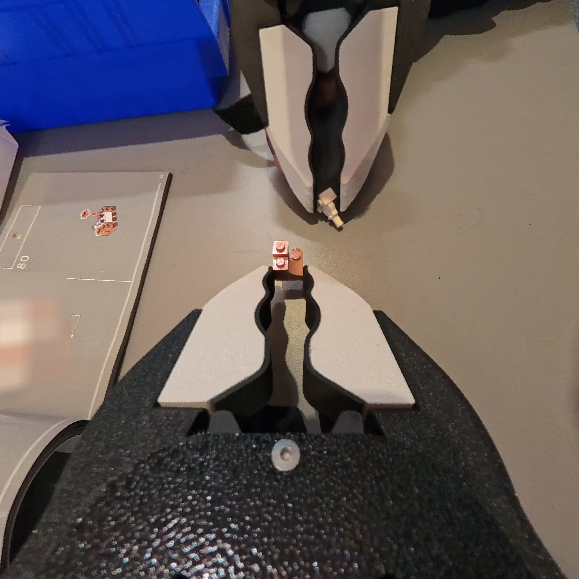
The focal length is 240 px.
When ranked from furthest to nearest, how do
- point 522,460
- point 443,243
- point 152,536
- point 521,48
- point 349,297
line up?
1. point 521,48
2. point 443,243
3. point 522,460
4. point 349,297
5. point 152,536

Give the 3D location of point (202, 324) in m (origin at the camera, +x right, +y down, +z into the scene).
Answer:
(-0.031, 0.012, 0.087)

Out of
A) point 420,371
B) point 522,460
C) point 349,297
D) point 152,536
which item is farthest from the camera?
point 522,460

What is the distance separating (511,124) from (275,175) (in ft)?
0.60

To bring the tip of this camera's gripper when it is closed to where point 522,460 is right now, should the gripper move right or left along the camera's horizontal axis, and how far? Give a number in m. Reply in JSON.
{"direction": "right", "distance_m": 0.117}

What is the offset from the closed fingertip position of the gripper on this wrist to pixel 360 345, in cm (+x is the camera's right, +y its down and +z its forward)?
(2.4, 2.9, -6.4)

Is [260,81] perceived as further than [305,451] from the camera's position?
Yes

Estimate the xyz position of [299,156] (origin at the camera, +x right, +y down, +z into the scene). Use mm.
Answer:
(6, -79, 143)

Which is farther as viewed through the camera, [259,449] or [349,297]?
[349,297]

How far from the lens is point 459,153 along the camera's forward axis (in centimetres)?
18.0

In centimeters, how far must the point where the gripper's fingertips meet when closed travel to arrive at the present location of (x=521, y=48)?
28.3

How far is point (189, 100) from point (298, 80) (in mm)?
131

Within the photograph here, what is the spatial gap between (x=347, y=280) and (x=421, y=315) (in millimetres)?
49

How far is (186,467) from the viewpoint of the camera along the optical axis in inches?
1.85

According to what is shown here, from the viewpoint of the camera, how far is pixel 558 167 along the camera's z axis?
0.17 meters

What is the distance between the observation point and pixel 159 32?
161 mm

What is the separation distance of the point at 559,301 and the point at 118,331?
27.1cm

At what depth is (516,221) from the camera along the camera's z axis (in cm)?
16.0

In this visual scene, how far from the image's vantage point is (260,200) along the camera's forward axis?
18.3 centimetres

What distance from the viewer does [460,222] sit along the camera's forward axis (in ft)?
0.54

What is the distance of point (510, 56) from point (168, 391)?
13.40 inches

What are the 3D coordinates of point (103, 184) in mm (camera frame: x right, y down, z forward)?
(-152, -86, 199)

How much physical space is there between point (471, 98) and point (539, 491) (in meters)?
0.26

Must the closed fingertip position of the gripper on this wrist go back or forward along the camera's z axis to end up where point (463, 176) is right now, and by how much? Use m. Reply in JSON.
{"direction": "forward", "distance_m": 0.031}

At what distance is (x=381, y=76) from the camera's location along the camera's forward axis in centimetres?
12.3

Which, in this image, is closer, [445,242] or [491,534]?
[491,534]

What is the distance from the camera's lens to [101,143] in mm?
216
